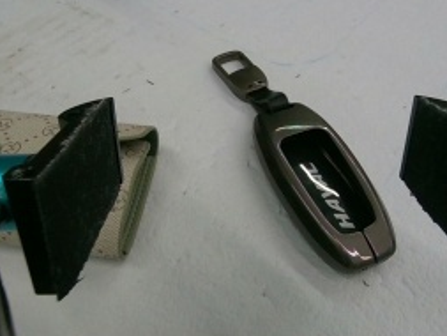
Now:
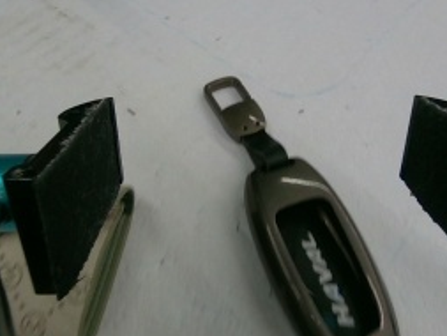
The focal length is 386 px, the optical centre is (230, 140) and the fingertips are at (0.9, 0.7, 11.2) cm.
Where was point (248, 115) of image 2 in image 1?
[252, 77]
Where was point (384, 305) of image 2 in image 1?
[379, 209]
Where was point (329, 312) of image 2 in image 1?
[332, 217]
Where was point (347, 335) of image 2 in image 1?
[348, 229]
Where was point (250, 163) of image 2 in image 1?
[256, 114]
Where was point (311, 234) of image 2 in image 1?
[313, 164]
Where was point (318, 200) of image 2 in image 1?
[318, 132]
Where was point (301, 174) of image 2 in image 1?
[302, 114]
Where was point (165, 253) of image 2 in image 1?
[187, 186]
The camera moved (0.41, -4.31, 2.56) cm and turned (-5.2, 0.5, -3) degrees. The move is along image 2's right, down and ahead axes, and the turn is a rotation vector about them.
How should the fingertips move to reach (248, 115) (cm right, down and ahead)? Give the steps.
Match in image 1: (252, 77)
Lens distortion: small
With the camera's turn undone = (252, 77) rotated by (5.2, -0.5, 3) degrees = (253, 42)
Parallax in y = 42 − 115 = -73 px
Pixels from centre = 42 − 140 = -98 px
Depth = (focal length × move down − pixels from centre × move ahead) ÷ parallax = (386 × (-4.31) − (-98) × 2.56) ÷ (-73) = (-1663.66 − (-250.88)) ÷ (-73) = -1412.78 ÷ (-73) = 19.4 cm
Right of the camera = (x − centre x) × depth ÷ focal length = (248 − 230) × 19.4 ÷ 386 = 0.9 cm
Down from the camera = (y − centre y) × depth ÷ focal length = (115 − 140) × 19.4 ÷ 386 = -1.3 cm
From the fingertips = (right, down, depth) − fingertips = (0.9, -1.3, 19.4) − (0.9, 0.7, 11.2) = (0.0, -2.0, 8.2) cm
Between the fingers? no
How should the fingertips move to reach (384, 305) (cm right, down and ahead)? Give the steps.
Match in image 1: (379, 209)
Lens distortion: small
With the camera's turn undone = (379, 209) rotated by (5.2, -0.5, 3) degrees = (370, 181)
Parallax in y = 181 − 305 = -124 px
Pixels from centre = 181 − 140 = 41 px
Depth = (focal length × move down − pixels from centre × move ahead) ÷ parallax = (386 × (-4.31) − 41 × 2.56) ÷ (-124) = (-1663.66 − 104.96) ÷ (-124) = -1768.62 ÷ (-124) = 14.3 cm
Right of the camera = (x − centre x) × depth ÷ focal length = (384 − 230) × 14.3 ÷ 386 = 5.7 cm
Down from the camera = (y − centre y) × depth ÷ focal length = (305 − 140) × 14.3 ÷ 386 = 6.1 cm
From the fingertips = (right, down, depth) − fingertips = (5.7, 6.1, 14.3) − (0.9, 0.7, 11.2) = (4.8, 5.4, 3.1) cm
Between the fingers? no
